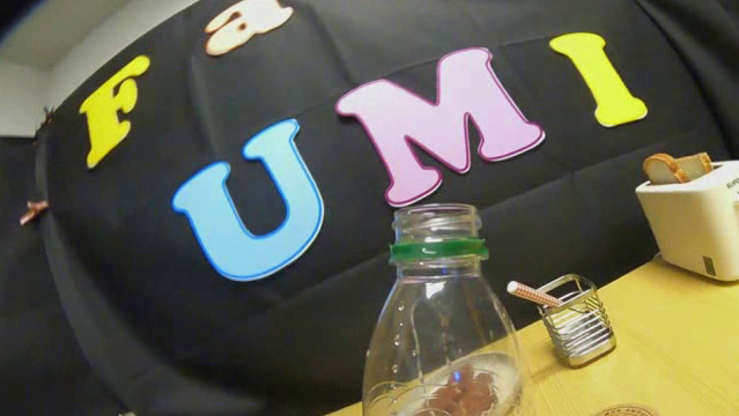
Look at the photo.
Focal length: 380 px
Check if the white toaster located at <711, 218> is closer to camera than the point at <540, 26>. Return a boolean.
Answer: true
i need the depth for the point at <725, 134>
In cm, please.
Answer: The point at <725, 134> sits about 68.5 centimeters away.
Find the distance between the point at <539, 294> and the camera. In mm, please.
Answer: It's roughly 370 millimeters from the lens.
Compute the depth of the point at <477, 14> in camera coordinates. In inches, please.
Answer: Depth: 30.2 inches.
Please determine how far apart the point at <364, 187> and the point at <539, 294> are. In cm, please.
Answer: They're about 41.7 centimeters apart.
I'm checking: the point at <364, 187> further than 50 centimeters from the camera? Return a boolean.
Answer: true
